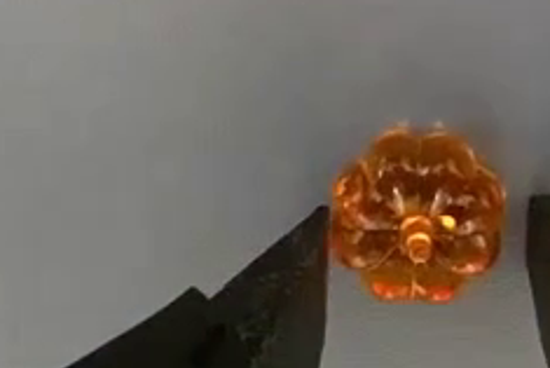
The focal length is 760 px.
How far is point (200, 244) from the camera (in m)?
0.110
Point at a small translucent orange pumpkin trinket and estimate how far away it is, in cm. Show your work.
Position in the image: (417, 195)
Endpoints: (361, 160), (477, 276)
Apparent size = √((477 − 361)² + (276 − 160)²) = 164 px
Actual size ≈ 2.1 cm
Distance = focal length × actual size ÷ apparent size = 760 × 2.1 ÷ 164 = 9.7 cm
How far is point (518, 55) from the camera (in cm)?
10.2
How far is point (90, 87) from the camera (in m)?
0.106
